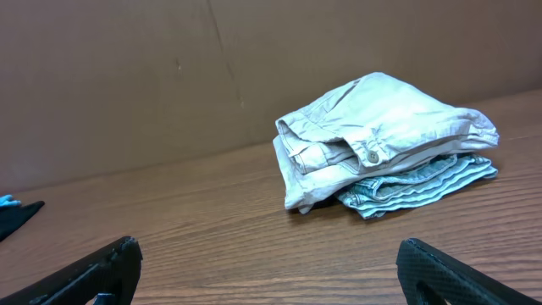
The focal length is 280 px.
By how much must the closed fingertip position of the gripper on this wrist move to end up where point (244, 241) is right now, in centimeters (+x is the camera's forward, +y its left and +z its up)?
(27.7, 3.3, -8.8)

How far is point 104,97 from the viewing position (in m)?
0.611

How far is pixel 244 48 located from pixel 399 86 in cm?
29.6

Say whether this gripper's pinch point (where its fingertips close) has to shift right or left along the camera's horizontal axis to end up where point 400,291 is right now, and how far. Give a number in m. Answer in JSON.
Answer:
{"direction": "right", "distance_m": 0.125}

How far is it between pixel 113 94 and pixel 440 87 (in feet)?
2.297

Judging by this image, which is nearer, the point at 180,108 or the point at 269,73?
the point at 269,73

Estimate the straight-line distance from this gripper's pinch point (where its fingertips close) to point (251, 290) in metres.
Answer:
0.238

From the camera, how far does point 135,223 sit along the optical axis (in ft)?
1.591

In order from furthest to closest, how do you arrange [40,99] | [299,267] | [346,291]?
[40,99] > [299,267] > [346,291]

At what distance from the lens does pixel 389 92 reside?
0.460 meters

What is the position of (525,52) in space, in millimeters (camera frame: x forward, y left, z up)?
(523, -493, 190)

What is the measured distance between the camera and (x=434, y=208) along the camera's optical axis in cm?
33.5

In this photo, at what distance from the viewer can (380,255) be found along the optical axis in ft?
0.976

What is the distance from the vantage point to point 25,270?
441mm

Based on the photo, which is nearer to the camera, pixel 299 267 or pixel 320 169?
pixel 299 267

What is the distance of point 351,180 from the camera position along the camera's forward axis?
0.345m

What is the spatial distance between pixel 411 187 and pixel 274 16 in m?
0.378

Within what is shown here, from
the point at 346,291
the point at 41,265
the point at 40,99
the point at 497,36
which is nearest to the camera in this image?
the point at 346,291

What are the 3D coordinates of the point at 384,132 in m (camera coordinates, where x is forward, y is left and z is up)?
(0.352, -0.148, 0.024)

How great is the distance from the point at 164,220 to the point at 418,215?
1.264ft

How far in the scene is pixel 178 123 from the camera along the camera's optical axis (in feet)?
2.079

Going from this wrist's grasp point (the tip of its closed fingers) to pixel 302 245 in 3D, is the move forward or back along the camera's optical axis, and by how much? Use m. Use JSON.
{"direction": "forward", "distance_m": 0.246}

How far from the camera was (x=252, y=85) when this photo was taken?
0.578 meters

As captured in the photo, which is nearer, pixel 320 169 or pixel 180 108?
pixel 320 169

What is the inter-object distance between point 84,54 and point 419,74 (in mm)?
688

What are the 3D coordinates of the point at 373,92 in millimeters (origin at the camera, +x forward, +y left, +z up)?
(478, -182, 102)

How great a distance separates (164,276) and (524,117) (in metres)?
0.623
